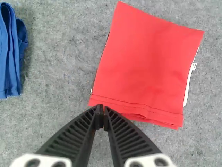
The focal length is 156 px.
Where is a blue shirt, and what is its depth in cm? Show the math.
Position in the image: (8, 52)
Endpoints: (13, 11), (13, 95)
Apparent size = 95 − 11 = 84 px
Real size ≈ 13.3 cm
Distance from the camera = focal length × real size / apparent size = 156 × 13.3 / 84 = 24.7 cm
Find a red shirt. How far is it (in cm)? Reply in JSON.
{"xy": [148, 66], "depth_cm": 25.2}
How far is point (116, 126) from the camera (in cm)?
10.9
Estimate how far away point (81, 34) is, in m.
0.298
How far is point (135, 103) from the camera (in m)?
0.249
